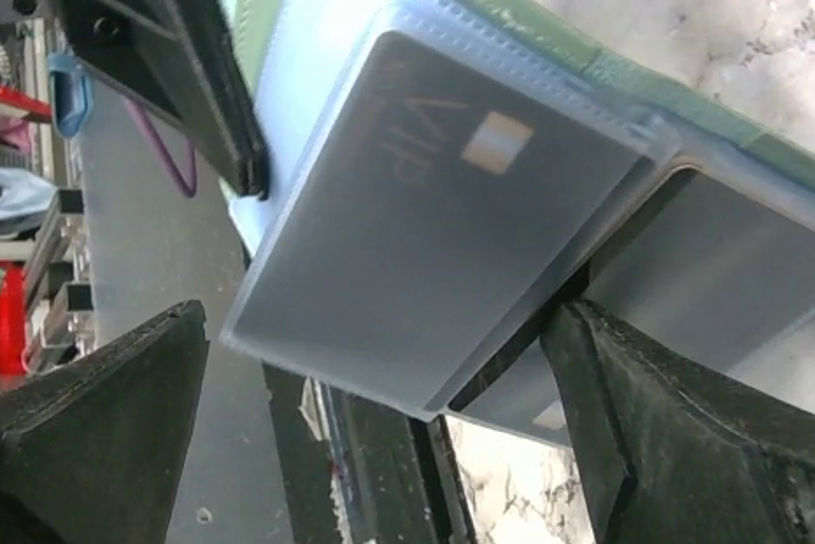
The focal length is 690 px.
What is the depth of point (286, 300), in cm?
14.3
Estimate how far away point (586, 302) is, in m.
0.140
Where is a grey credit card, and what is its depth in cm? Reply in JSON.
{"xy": [440, 213], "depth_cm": 12.3}
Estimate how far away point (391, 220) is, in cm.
12.6
